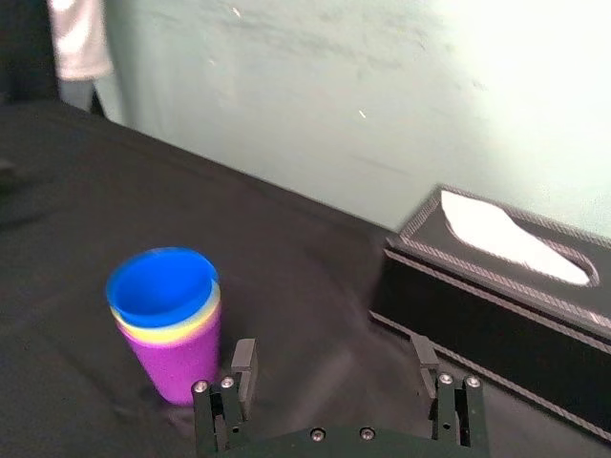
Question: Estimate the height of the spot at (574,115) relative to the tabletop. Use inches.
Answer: 4.7

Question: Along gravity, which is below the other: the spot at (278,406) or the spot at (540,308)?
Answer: spot at (278,406)

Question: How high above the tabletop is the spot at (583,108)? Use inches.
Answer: 5.2

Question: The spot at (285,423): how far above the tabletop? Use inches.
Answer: 0.0

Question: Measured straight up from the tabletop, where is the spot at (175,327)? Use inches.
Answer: 3.7

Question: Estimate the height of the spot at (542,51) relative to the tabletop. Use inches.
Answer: 7.6

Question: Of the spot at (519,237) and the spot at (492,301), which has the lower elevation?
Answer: spot at (492,301)

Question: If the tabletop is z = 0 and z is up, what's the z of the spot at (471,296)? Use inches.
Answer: 3.1

